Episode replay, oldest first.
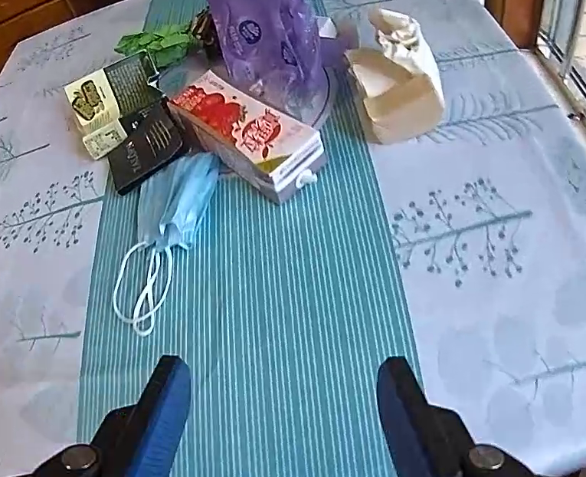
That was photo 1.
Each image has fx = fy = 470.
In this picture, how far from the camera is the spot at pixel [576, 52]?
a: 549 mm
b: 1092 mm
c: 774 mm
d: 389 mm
c
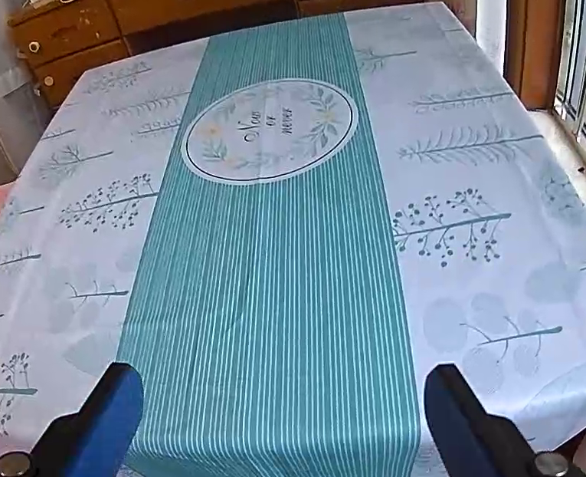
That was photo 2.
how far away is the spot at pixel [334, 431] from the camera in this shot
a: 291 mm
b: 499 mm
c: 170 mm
a
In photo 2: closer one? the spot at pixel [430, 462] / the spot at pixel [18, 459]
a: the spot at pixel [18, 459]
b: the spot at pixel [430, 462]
a
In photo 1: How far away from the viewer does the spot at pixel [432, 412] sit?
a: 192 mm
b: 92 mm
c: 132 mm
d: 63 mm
b
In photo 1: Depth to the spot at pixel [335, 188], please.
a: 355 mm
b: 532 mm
a
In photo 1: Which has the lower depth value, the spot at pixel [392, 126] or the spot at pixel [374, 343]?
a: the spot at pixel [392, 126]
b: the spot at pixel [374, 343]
b
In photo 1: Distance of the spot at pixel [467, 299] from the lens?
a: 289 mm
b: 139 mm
a
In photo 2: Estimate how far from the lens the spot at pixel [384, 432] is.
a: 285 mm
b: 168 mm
a
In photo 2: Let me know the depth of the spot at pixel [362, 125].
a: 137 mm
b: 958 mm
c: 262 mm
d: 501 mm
d
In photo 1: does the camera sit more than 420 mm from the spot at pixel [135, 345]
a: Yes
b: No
b
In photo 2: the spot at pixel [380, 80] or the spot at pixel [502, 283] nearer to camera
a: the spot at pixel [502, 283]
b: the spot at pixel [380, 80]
a
